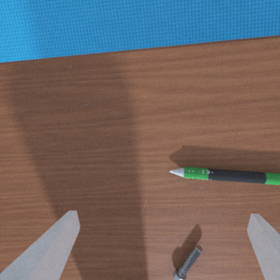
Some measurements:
How much up-down offset separates the bolt from the TCP's approach line in the tool frame? down by 9.5 cm
please estimate depth for the pen 16.2 cm
Is the gripper's aim off the pen by no more than 5 cm? no
How far must the jaws travel forward to reach the level of the bolt? 3.5 cm
How far do the fingertips need to slide left or right to match up with the bolt? right by 2.3 cm
